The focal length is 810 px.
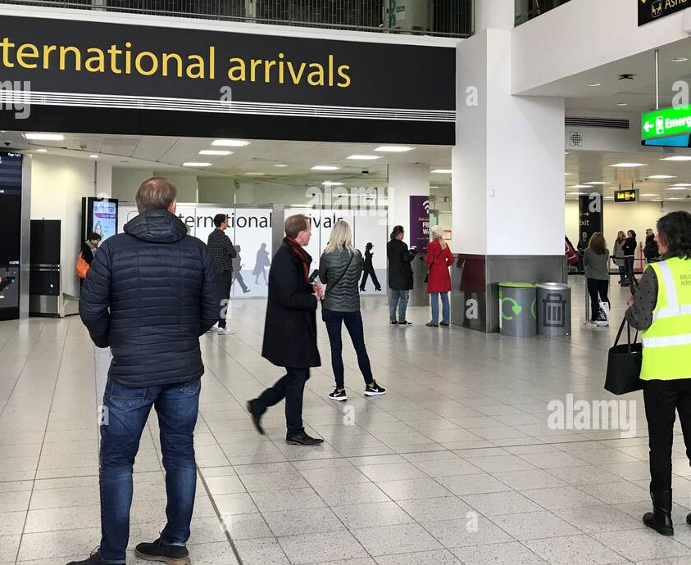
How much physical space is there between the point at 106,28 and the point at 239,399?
21.8ft

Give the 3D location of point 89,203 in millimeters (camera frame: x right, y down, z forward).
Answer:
(-5159, -1600, 16266)

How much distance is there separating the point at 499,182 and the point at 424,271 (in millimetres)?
5548

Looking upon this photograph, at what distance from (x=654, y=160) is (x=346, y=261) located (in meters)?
12.8

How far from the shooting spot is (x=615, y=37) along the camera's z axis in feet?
30.3

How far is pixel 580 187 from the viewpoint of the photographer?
2779cm

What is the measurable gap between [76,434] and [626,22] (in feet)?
23.9

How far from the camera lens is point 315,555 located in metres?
3.67

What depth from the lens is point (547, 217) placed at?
12253mm

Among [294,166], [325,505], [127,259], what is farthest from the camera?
[294,166]

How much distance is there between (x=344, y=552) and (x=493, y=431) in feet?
8.67

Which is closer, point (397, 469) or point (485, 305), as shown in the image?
point (397, 469)

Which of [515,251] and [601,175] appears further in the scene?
[601,175]

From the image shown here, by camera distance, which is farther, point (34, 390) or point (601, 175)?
point (601, 175)

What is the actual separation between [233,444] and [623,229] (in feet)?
117

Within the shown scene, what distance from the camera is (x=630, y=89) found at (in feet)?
36.6

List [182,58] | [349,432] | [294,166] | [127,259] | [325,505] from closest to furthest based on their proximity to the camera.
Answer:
[127,259] < [325,505] < [349,432] < [182,58] < [294,166]

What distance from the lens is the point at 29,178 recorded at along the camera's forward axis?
46.5 ft

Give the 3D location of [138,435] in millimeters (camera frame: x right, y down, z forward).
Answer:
(-861, 635, 3408)

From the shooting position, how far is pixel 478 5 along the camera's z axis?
492 inches

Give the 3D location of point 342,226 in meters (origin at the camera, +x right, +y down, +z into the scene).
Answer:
(-0.03, -0.46, 6.60)

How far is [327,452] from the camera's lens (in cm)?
548

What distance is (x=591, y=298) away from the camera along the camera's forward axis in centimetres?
1350
